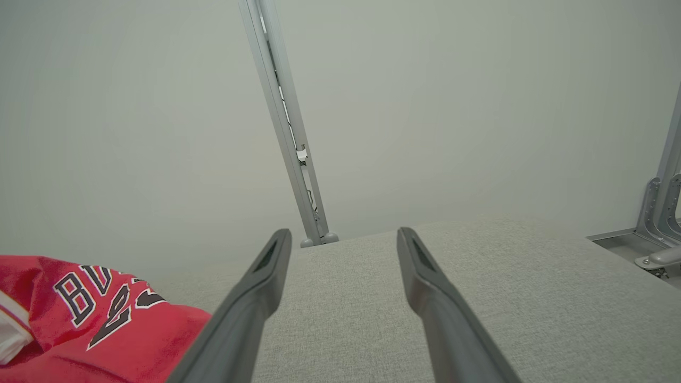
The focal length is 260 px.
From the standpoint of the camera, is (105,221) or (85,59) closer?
(85,59)

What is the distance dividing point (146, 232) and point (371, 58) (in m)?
0.72

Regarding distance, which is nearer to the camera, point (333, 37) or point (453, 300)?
point (453, 300)

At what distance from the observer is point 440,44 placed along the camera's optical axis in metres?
0.57

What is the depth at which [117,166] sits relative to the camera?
2.094 ft

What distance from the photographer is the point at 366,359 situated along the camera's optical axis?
22.5cm

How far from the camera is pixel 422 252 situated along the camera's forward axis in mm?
92

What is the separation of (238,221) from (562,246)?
66.3 cm

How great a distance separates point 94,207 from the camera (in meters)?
0.67

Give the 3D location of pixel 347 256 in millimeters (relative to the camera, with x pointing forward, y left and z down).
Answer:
(396, -12, 99)

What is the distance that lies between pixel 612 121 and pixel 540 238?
55.1 centimetres

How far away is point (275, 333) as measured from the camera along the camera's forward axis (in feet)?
0.89

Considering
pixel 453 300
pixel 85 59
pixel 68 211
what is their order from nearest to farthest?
pixel 453 300 → pixel 85 59 → pixel 68 211

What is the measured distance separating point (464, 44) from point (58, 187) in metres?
1.05

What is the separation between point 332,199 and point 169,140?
42.0cm

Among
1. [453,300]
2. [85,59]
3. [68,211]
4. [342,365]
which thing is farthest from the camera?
[68,211]

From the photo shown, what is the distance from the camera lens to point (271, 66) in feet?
1.91

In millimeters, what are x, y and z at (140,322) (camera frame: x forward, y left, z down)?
(221, 171, 114)

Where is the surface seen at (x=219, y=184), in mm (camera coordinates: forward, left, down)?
(663, 301, -16)

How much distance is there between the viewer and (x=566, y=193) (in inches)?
27.52

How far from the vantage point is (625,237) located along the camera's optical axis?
76.1cm

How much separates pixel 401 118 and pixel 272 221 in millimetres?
420

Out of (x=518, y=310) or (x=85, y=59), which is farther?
(x=85, y=59)
